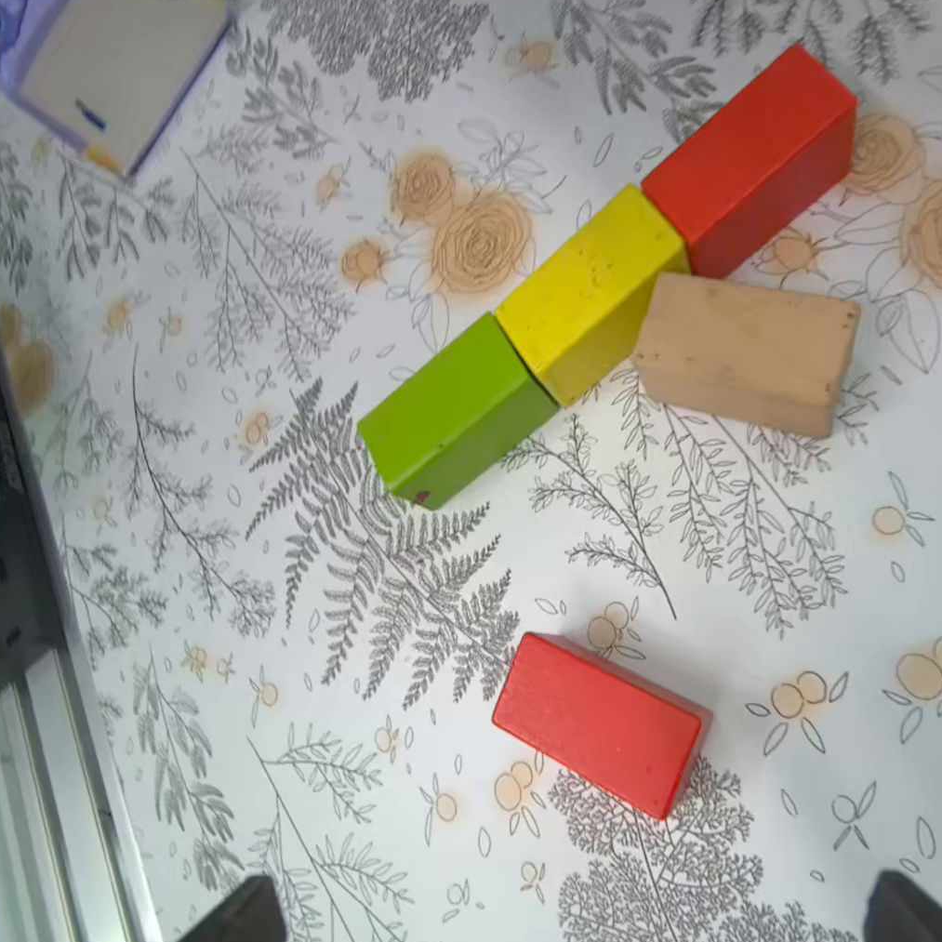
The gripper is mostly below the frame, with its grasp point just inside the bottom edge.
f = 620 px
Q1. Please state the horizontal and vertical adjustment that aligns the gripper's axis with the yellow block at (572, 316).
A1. 0.0 centimetres right and 6.0 centimetres up

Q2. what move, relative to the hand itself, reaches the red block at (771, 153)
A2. 6.2 centimetres right, 10.4 centimetres up and 16.5 centimetres forward

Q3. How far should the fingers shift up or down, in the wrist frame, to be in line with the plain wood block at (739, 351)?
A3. 5.4 centimetres up

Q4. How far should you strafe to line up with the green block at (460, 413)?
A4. 3.8 centimetres left

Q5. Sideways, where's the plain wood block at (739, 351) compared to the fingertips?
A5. 5.1 centimetres right

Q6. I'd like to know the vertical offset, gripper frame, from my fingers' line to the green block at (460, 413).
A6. 3.1 centimetres up

